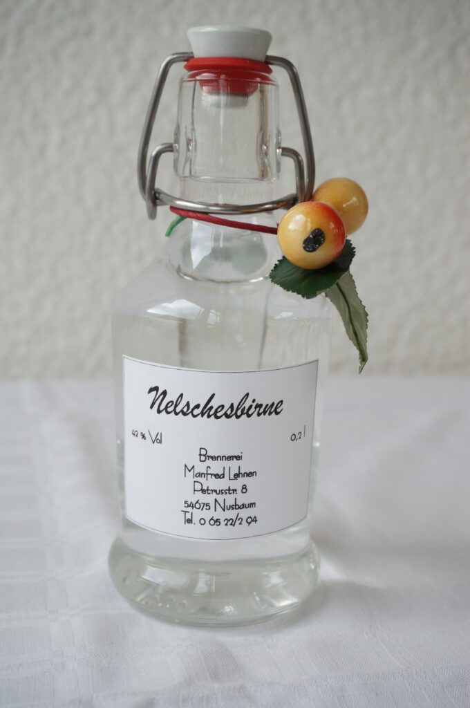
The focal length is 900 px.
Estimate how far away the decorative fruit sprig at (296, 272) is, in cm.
26.1
